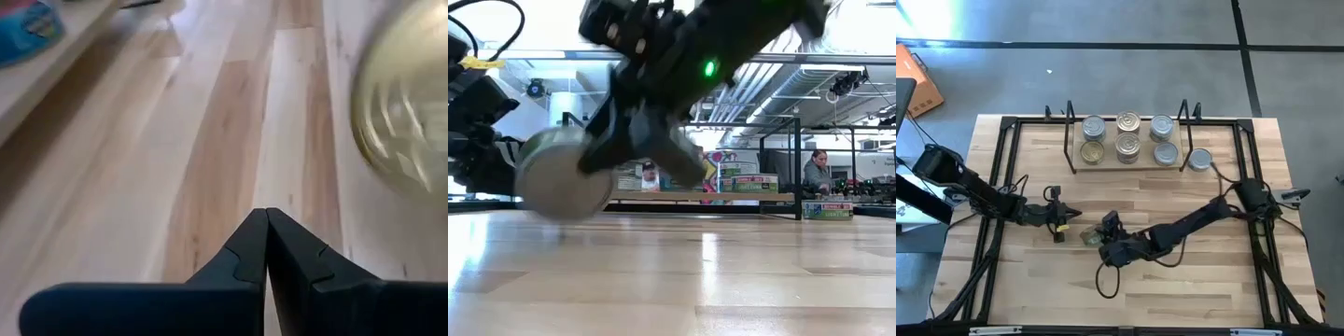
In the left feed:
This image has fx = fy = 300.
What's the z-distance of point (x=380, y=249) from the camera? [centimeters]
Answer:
approx. 13 cm
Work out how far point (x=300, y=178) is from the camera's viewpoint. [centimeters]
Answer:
approx. 16 cm
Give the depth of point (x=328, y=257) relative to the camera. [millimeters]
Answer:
approx. 66 mm
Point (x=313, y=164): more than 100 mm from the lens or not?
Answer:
yes
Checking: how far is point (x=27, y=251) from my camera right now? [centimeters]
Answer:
approx. 17 cm
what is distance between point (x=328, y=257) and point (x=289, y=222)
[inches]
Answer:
approx. 1 in
